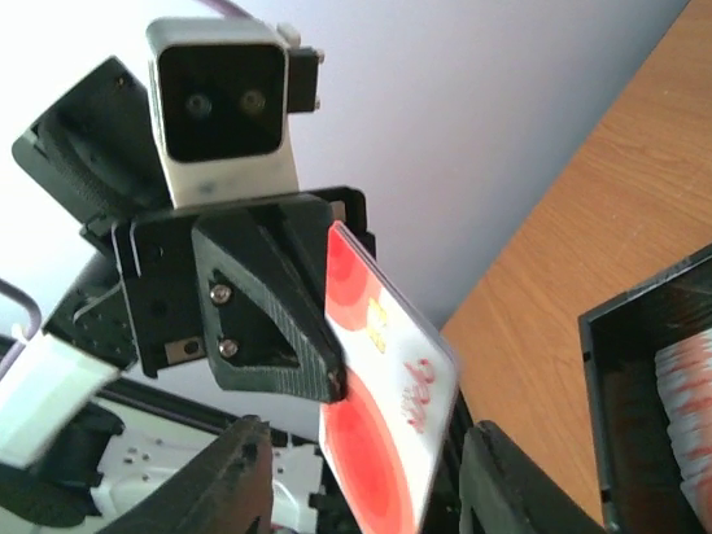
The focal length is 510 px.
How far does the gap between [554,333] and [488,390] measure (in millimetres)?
101

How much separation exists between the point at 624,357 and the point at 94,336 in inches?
13.49

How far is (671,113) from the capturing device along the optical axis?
1.529ft

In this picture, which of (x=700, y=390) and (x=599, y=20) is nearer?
(x=700, y=390)

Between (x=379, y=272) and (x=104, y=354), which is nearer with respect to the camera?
(x=379, y=272)

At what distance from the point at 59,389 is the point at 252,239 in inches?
10.61

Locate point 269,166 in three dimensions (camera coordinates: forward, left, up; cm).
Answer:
(19.5, 3.3, 3.8)

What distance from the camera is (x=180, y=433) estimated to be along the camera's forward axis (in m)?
0.754

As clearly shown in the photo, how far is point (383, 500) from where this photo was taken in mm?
122

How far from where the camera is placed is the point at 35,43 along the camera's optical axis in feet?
1.774

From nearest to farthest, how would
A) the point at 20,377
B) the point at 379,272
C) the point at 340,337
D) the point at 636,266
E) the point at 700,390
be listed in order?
the point at 379,272
the point at 340,337
the point at 700,390
the point at 20,377
the point at 636,266

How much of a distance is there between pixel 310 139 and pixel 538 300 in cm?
33.2

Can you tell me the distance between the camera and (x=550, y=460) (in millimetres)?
427

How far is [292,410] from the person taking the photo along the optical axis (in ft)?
2.732

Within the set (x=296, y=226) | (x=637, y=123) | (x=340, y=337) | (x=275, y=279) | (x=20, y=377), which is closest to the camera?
(x=340, y=337)

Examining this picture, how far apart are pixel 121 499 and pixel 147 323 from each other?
32.9 centimetres

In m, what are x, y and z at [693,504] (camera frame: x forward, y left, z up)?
(0.295, -0.200, -0.142)

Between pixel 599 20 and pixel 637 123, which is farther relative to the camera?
pixel 599 20

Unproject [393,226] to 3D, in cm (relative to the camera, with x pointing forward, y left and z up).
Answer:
(69.6, -5.2, 5.6)

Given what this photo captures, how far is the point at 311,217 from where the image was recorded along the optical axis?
180mm

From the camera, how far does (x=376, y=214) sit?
0.688 meters

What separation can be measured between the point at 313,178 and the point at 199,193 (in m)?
0.474

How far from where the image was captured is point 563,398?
0.444 meters
